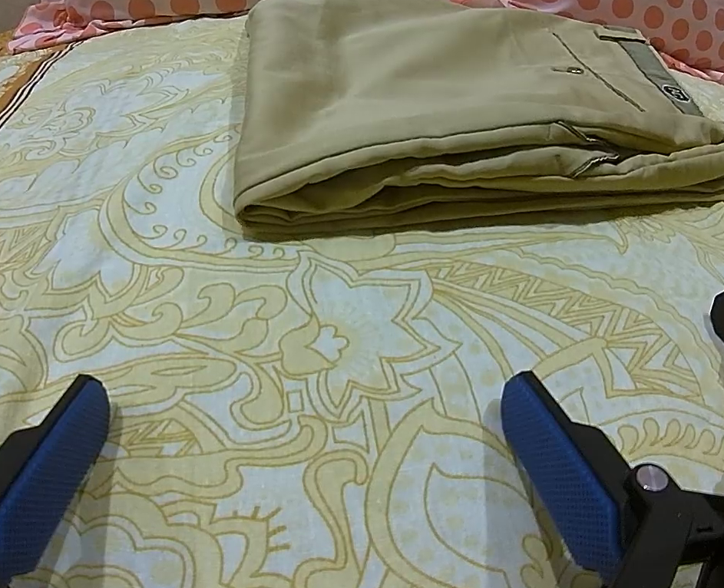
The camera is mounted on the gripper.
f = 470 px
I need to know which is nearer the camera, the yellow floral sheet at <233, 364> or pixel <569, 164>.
the yellow floral sheet at <233, 364>

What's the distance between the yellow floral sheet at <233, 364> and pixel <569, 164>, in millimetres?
134mm

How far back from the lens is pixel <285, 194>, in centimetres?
14.4cm

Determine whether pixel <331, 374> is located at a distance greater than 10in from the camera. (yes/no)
no

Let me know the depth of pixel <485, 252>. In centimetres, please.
15.7cm

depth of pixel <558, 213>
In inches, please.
7.0in

